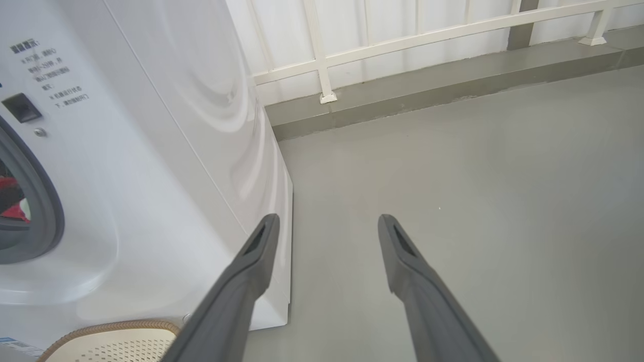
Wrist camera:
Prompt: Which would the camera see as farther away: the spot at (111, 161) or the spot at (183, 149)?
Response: spot at (183, 149)

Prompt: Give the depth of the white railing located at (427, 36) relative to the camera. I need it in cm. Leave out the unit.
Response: 93.5

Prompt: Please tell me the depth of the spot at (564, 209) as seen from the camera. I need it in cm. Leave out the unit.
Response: 50.8

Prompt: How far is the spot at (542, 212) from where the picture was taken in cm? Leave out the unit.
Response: 51.7

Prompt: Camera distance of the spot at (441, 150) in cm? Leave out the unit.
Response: 75.2

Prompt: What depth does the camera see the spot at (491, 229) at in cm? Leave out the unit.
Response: 51.7

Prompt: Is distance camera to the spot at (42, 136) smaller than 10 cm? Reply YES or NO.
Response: NO

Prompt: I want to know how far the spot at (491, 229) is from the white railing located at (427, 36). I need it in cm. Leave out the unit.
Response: 77.6

